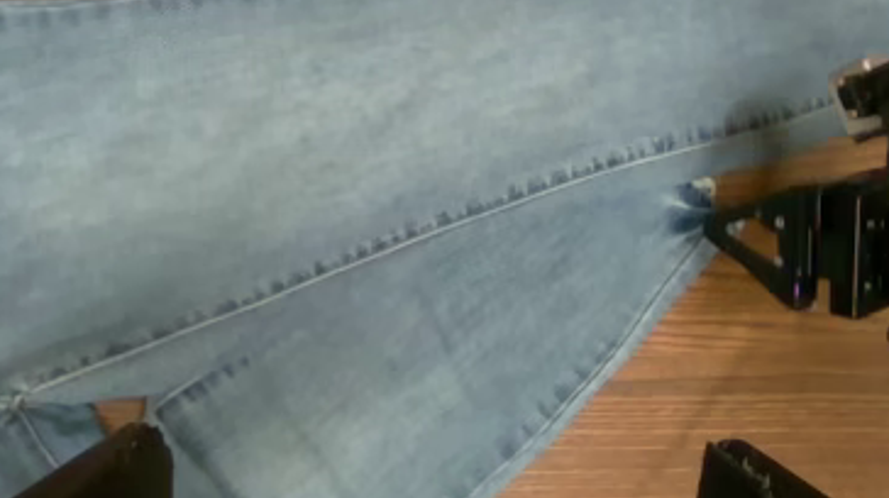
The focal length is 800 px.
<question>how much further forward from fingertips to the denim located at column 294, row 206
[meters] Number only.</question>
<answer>0.344</answer>
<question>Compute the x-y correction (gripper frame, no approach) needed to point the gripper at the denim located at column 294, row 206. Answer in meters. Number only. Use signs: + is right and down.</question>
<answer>-0.086, 0.144</answer>
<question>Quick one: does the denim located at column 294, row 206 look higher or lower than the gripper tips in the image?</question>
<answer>higher</answer>
